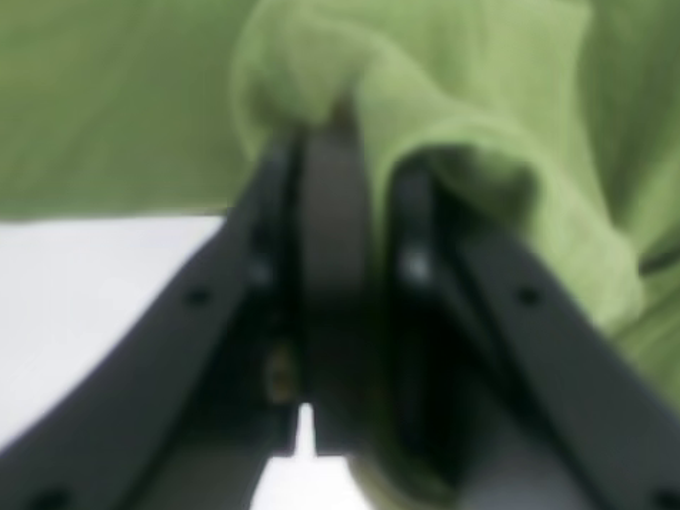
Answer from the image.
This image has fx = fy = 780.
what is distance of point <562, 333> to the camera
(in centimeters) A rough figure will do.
8 centimeters.
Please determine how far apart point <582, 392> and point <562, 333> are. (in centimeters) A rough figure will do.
1 centimeter.
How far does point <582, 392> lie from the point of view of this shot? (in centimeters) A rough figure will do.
7 centimeters.
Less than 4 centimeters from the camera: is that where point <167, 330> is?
Nope.
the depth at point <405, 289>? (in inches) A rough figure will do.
4 inches.
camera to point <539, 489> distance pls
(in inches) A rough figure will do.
3 inches.
